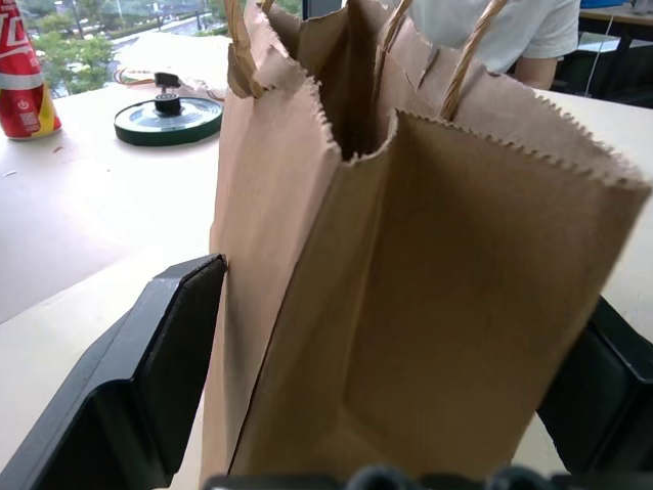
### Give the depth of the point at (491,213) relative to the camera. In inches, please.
About 2.5 inches

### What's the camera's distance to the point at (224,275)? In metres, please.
About 0.099 metres

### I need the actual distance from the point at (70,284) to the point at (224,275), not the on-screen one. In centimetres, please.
About 20.1 centimetres

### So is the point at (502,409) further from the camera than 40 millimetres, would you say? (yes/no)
Yes

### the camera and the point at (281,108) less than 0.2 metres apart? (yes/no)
Yes

